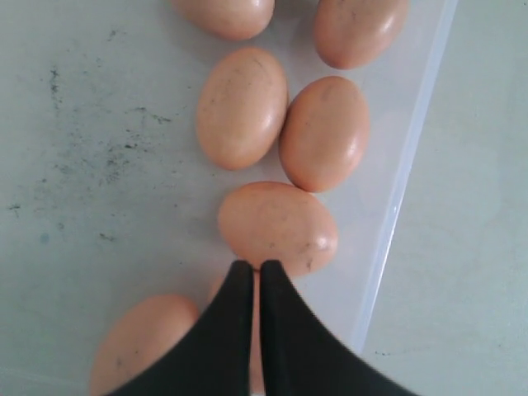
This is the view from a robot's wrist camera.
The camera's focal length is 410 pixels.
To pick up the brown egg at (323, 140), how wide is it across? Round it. About 4 cm, judging by the image.
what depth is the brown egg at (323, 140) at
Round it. Roughly 18 cm from the viewpoint.
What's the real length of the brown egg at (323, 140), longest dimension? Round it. 6 cm, roughly.
